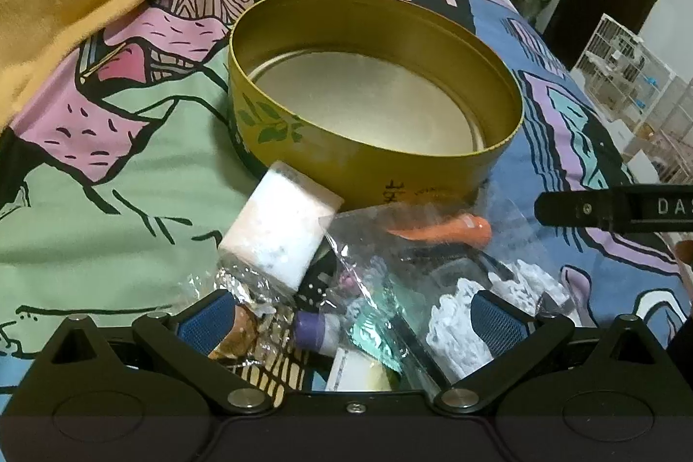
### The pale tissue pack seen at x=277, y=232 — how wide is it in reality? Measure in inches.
2.1 inches

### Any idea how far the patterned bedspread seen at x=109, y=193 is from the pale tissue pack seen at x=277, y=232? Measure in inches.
5.7 inches

